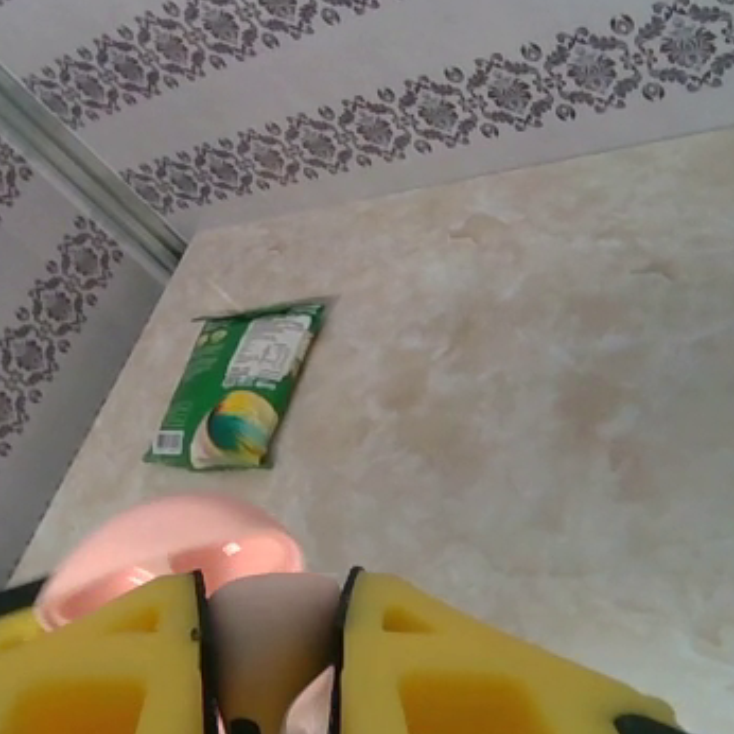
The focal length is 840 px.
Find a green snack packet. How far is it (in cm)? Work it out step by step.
Location: (242, 365)
Edge pixels: (203, 470), (263, 308)
Apparent span = sqrt((263 - 203)^2 + (470 - 308)^2) = 173 px
Actual span: about 14.5 cm
Depth = focal length * actual span / apparent span = 840 * 14.5 / 173 = 70.4 cm
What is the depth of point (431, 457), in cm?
52.8
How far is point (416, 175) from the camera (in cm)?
69.4
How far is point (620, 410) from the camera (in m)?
0.46
